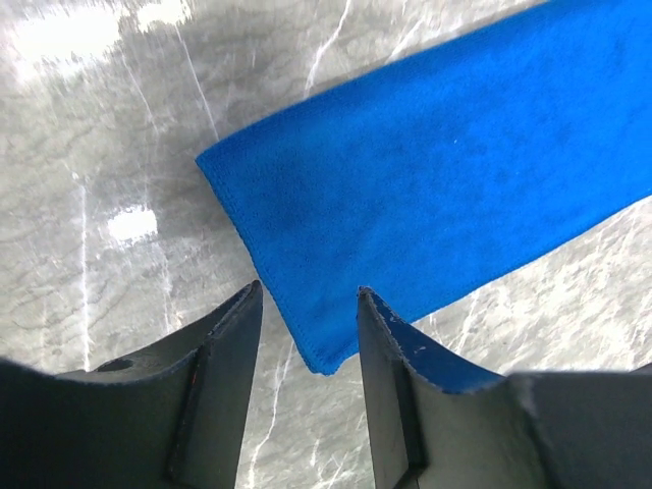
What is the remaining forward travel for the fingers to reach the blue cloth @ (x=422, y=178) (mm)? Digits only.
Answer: 83
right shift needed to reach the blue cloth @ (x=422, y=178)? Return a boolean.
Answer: true
